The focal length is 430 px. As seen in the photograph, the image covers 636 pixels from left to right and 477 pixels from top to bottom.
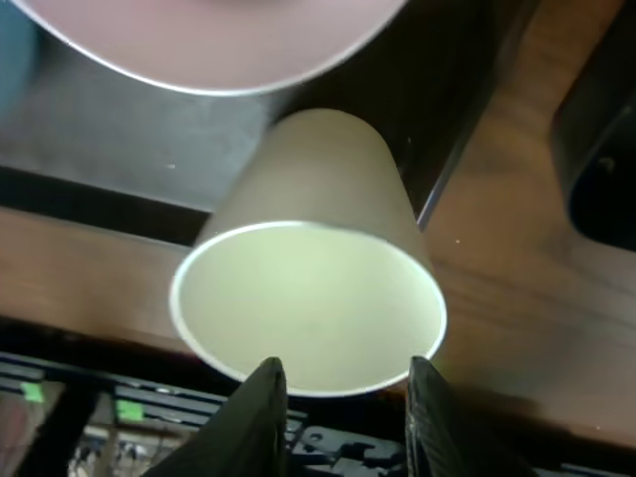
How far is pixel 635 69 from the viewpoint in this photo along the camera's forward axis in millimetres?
118

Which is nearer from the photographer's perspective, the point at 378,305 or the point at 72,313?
the point at 378,305

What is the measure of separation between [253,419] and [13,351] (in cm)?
27.6

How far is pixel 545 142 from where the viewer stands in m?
0.171

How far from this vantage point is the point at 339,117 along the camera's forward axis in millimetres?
163

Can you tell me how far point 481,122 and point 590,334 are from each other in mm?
162

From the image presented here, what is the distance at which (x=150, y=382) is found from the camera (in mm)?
289

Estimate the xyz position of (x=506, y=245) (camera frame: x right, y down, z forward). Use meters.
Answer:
(0.094, 0.004, 0.209)

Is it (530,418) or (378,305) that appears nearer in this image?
(378,305)

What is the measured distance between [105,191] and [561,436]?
1.196 feet

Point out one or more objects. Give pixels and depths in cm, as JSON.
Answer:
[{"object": "cup", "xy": [312, 286], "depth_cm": 17.2}]

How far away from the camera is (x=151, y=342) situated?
28.7cm

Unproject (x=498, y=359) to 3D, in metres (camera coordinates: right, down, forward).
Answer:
(0.117, 0.078, 0.271)

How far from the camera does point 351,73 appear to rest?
160 millimetres

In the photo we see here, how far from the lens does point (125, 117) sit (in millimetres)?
179

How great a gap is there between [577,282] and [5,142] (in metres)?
0.283

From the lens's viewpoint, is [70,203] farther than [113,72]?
Yes

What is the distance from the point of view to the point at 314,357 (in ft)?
0.509
